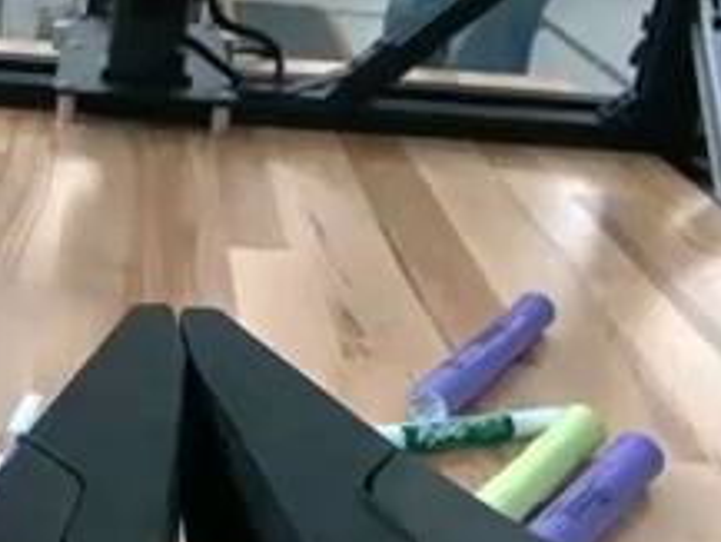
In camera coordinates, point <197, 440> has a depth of 87 mm.
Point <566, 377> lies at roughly 511 mm from the camera.
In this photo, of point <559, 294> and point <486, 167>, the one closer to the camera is point <559, 294>.
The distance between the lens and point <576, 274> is 616 mm.
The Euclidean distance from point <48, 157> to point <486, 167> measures 293 mm.
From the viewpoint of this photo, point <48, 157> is 652 mm away.
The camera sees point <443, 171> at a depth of 736 mm.
